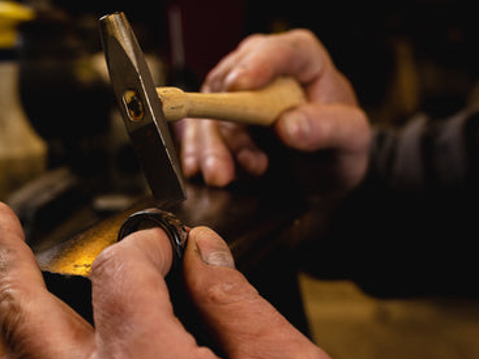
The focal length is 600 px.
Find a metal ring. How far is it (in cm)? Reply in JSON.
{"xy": [161, 222], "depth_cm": 21.8}
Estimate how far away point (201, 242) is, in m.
0.22
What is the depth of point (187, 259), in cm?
21.6
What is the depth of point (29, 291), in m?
0.20
